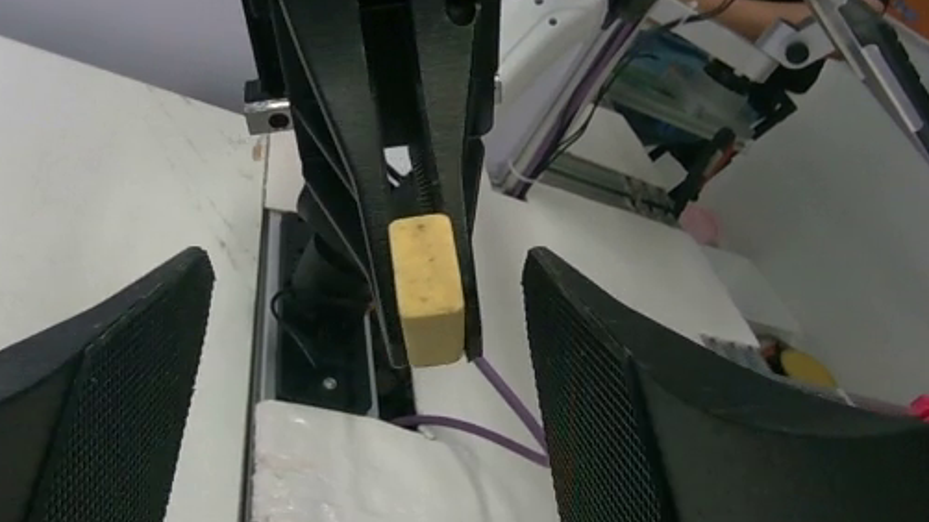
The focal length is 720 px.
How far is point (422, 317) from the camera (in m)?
0.151
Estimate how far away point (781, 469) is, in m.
0.061
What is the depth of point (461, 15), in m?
0.168
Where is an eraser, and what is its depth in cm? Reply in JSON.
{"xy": [424, 289], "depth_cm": 15.3}
